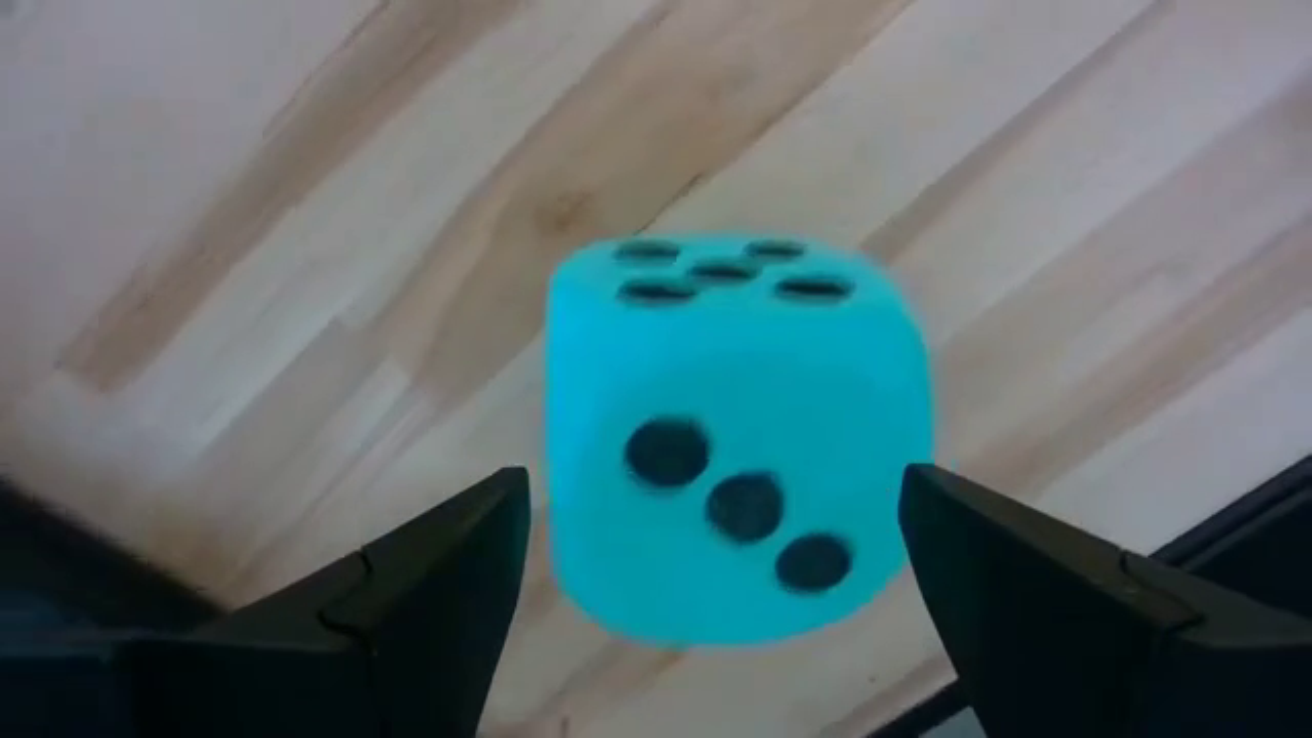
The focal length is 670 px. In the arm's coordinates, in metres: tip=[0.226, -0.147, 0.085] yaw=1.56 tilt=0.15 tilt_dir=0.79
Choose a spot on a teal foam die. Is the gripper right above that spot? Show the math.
Teal foam die: pixel (728, 462)
Where the gripper would land: (704, 432)
Error right in the image: about 0.005 m
Error up in the image: about -0.007 m
Image right, in the arm's axes = (cos(yaw), sin(yaw)) = (cos(1.56), sin(1.56)) = (0.011, 1.000)
Image up, in the arm's axes = (-sin(yaw), cos(yaw)) = (-1.000, 0.011)
Move = error right * image right + error up * image up = 0.005 * (0.011, 1.000) + (-0.007) * (-1.000, 0.011) = (0.007, 0.005) m
Target = tip + move = (0.226, -0.147) + (0.007, 0.005) = (0.233, -0.142) m
Distance to move = sqrt(0.007^2 + 0.005^2) = 0.009 m
Lined up (within 0.02 m)? 0.009 < 0.02, so yes
